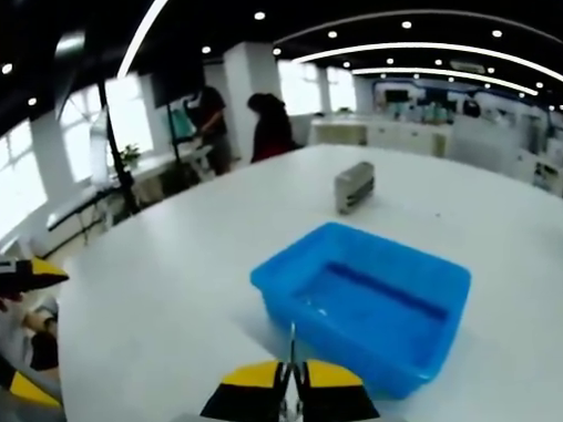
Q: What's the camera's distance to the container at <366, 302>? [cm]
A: 20.9cm
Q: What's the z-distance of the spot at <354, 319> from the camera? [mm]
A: 193mm
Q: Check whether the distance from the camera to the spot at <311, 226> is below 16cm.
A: Nope
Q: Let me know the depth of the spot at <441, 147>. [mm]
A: 2213mm
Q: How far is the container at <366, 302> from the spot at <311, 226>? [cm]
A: 18.0cm
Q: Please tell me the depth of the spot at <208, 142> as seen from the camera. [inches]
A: 88.9in
